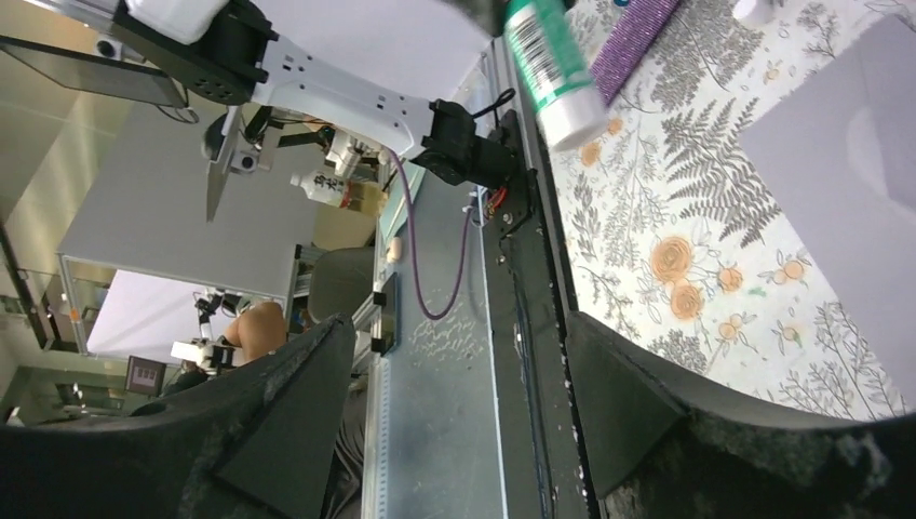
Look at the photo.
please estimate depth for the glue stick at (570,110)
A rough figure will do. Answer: Approx. 14 centimetres.
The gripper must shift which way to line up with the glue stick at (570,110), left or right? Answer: Right.
